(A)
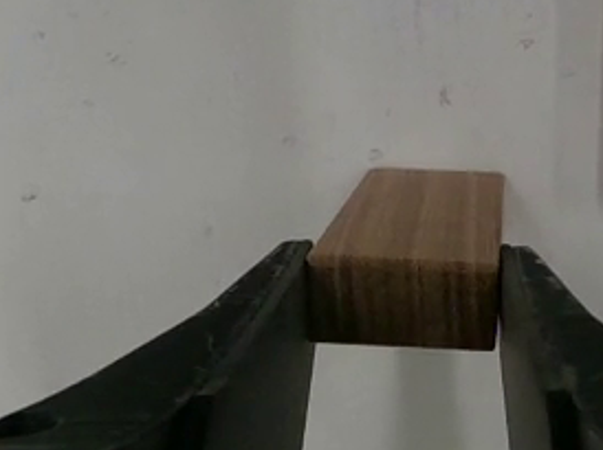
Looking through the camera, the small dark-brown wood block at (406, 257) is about 13.4 centimeters away.
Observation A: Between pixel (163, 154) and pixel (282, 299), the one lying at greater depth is pixel (163, 154).
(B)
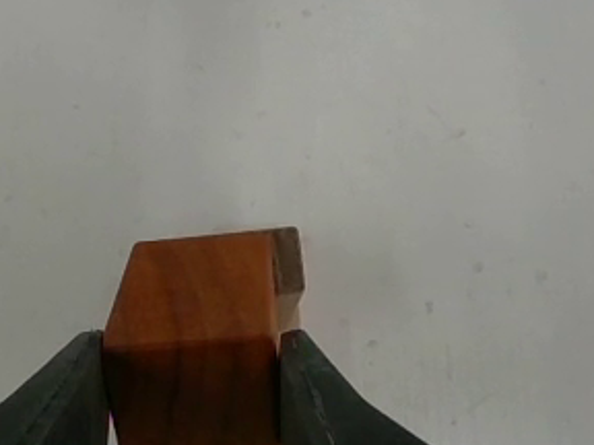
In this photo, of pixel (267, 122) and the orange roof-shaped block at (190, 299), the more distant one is pixel (267, 122).
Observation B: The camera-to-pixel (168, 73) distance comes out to 26.3 centimeters.
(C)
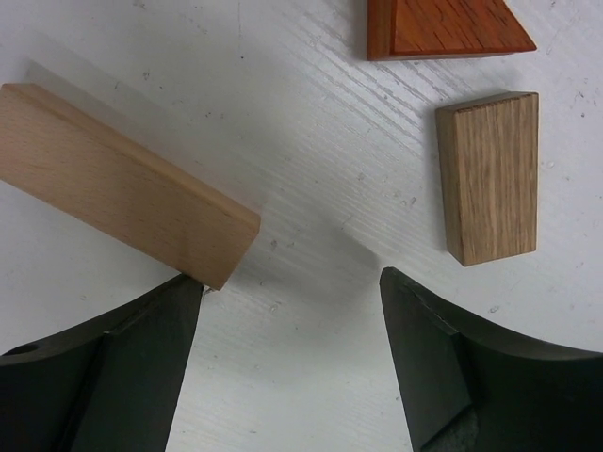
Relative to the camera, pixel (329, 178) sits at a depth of 14.0 centimeters.
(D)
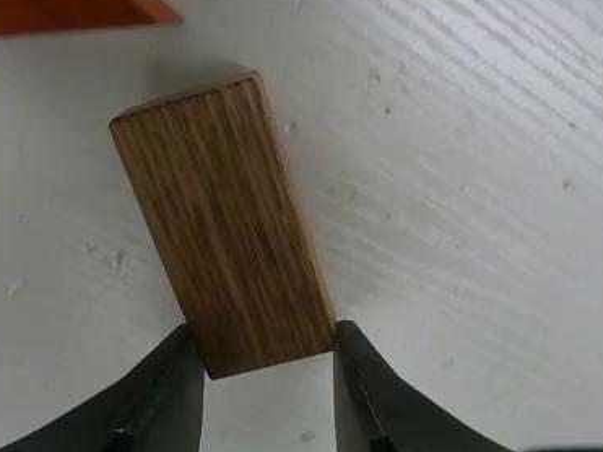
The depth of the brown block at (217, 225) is 13.0 centimeters.
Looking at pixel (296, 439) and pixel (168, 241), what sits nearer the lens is pixel (168, 241).
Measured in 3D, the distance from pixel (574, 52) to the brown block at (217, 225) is 8.3 centimeters.
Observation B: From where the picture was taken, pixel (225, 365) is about 13.5 centimeters away.
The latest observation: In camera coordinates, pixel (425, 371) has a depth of 16.1 centimeters.
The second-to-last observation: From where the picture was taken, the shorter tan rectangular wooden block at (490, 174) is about 12.9 centimeters away.
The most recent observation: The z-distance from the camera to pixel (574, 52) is 13.6 centimeters.
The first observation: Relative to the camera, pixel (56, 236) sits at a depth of 21.7 centimeters.
